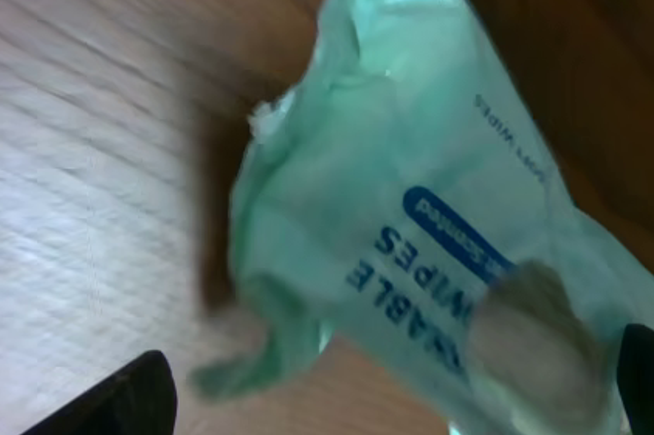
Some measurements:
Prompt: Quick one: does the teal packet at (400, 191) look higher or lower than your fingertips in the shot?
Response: In the shot, the teal packet at (400, 191) appears higher than the fingertips.

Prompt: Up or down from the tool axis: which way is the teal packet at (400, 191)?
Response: Move the gripper up.

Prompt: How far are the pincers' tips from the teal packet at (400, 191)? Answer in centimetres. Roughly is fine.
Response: I'd put it at 4 centimetres.

